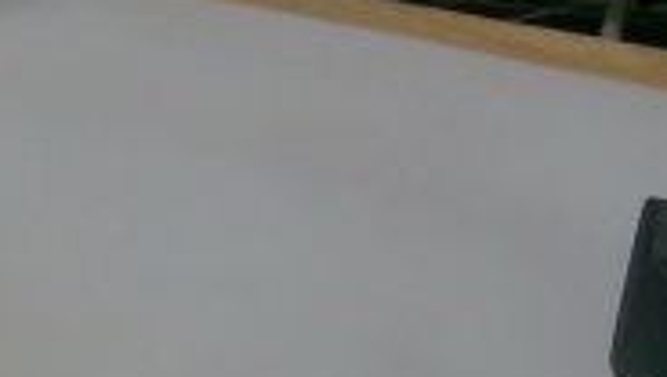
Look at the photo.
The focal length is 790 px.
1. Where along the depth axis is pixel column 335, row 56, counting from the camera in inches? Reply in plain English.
Looking through the camera, pixel column 335, row 56 is about 17.1 inches away.
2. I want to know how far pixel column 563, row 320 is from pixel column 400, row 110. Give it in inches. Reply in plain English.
The Euclidean distance from pixel column 563, row 320 to pixel column 400, row 110 measures 5.8 inches.
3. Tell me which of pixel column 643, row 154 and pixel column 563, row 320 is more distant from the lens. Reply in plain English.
Comparing how far pixel column 643, row 154 and pixel column 563, row 320 are from the camera, the farther is pixel column 643, row 154.
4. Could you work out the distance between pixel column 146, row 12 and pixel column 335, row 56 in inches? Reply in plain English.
The estimated distance from pixel column 335, row 56 to pixel column 146, row 12 is 5.2 inches.
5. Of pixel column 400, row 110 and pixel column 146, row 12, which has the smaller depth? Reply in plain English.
Comparing how far pixel column 400, row 110 and pixel column 146, row 12 are from the camera, the nearer is pixel column 400, row 110.
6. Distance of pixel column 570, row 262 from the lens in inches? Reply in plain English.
From the viewpoint of this photo, pixel column 570, row 262 is 11.5 inches away.
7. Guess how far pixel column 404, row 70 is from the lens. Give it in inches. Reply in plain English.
Pixel column 404, row 70 has a depth from the camera of 16.5 inches.
